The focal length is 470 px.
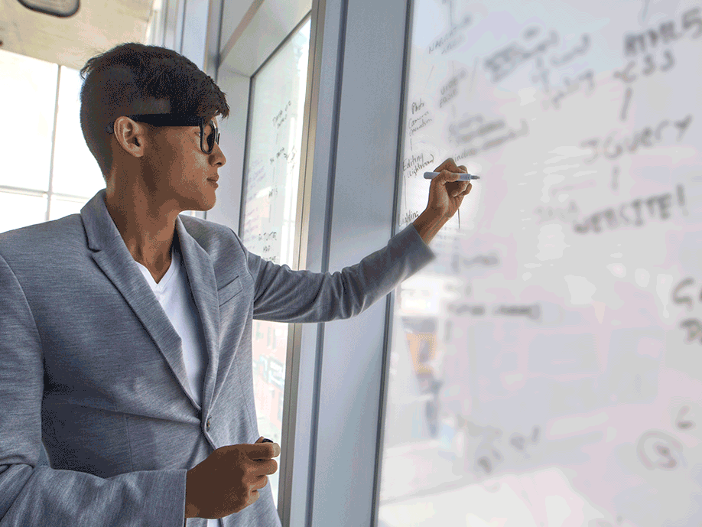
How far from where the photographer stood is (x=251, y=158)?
6.82ft

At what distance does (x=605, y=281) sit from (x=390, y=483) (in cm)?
64

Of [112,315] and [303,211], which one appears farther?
[303,211]

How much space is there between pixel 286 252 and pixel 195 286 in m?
0.75

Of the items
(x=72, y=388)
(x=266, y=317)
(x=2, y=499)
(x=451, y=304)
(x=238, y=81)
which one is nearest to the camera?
(x=2, y=499)

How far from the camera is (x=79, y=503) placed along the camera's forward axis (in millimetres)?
583

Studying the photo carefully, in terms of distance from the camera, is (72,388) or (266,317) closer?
(72,388)

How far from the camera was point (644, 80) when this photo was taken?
1.83 ft

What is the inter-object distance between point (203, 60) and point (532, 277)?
2291mm

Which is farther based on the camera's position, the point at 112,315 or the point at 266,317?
the point at 266,317

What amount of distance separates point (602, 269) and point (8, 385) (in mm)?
764

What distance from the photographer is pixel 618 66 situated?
0.59 metres

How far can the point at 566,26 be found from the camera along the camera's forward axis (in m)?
0.66

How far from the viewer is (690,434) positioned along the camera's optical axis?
491 millimetres

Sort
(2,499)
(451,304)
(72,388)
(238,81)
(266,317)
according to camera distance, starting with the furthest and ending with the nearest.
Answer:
(238,81) > (266,317) > (451,304) > (72,388) > (2,499)

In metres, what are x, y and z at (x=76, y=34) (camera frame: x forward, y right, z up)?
(6.77, -3.95, 3.29)

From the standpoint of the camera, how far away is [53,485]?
22.9 inches

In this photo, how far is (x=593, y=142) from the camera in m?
0.61

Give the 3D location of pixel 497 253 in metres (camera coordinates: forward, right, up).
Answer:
(0.75, 0.23, 0.01)

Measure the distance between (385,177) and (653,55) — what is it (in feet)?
1.94

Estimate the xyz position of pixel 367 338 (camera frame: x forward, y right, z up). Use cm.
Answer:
(106, 4, -17)

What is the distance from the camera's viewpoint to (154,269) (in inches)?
33.3

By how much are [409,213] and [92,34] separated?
25.2 feet
